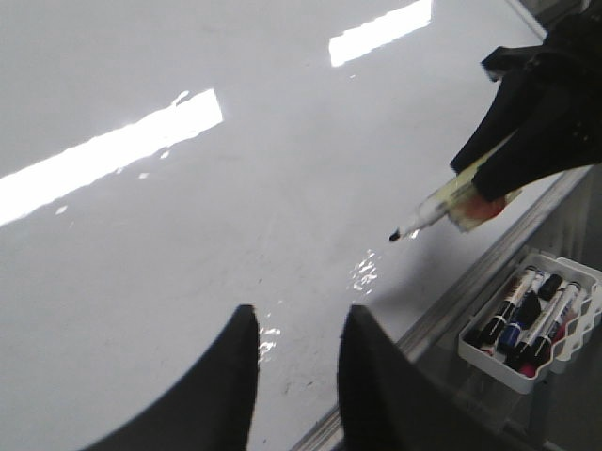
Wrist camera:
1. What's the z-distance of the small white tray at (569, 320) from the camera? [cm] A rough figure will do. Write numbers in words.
Fifty-three centimetres
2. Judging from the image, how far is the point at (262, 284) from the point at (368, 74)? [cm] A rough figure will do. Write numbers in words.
Twenty-three centimetres
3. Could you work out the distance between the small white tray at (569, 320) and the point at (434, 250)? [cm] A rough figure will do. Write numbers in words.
Twenty-six centimetres
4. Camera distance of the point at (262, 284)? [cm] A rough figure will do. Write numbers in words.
Thirty-one centimetres
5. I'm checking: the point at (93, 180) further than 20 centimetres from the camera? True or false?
True
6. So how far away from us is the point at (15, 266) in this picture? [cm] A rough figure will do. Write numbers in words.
Twenty-six centimetres
